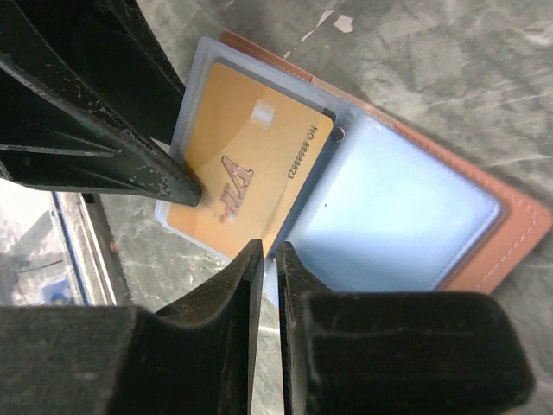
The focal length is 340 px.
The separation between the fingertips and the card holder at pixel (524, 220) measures 9.1 cm.
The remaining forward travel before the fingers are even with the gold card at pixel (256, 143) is 2.9 cm.
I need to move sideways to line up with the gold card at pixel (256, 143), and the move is 0.8 cm left.
